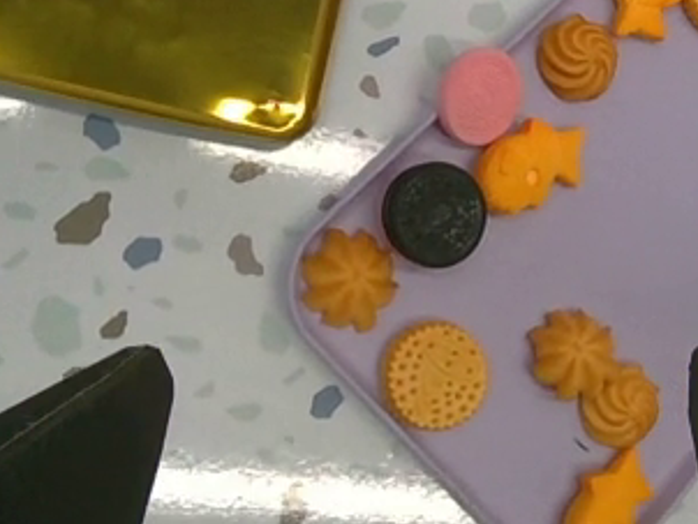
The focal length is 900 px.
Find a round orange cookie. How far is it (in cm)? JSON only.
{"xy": [437, 370], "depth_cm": 39.3}
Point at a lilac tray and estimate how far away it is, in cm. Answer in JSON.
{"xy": [615, 245], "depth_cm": 44.1}
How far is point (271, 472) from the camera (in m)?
0.38
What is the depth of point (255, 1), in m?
0.38
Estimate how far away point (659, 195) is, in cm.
45.2
